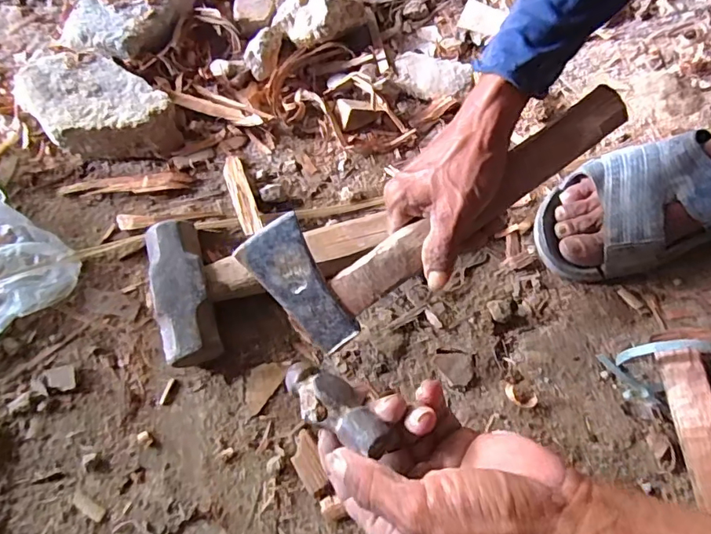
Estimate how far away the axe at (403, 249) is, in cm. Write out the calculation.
Opposite edges: (303, 334), (611, 88)
Actual size ≈ 29.4 cm
Size in the image = √((611 − 303)² + (334 − 88)²) = 394 px
Focal length ≈ 510 px
Depth = focal length × actual size / size in the image = 510 × 29.4 / 394 = 38.1 cm
